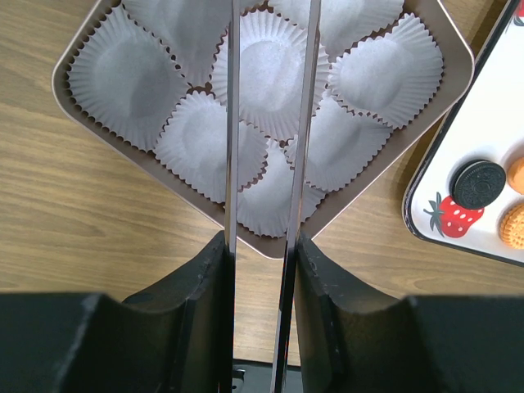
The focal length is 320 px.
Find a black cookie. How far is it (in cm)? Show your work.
Pixel: (479, 184)
Opposite edges: (466, 208), (489, 161)
Apparent size = sqrt((489 - 466)^2 + (208 - 161)^2) = 52 px
Real size ≈ 4.5 cm
Depth = focal length * real size / apparent size = 320 * 4.5 / 52 = 27.7 cm
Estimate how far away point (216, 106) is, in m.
0.21
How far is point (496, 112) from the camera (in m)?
0.27
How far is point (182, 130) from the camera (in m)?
0.21
